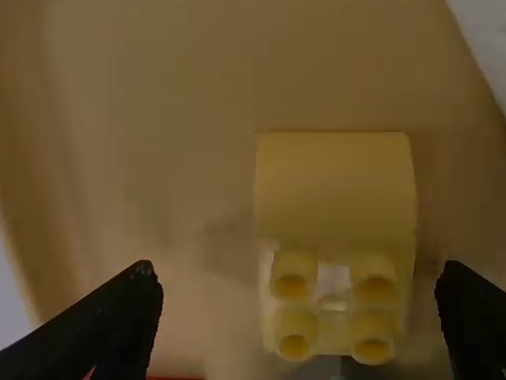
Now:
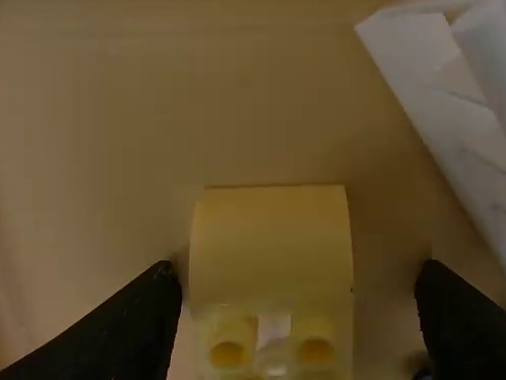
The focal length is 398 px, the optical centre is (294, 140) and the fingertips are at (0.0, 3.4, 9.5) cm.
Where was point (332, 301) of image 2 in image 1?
[393, 243]
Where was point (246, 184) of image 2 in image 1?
[303, 128]
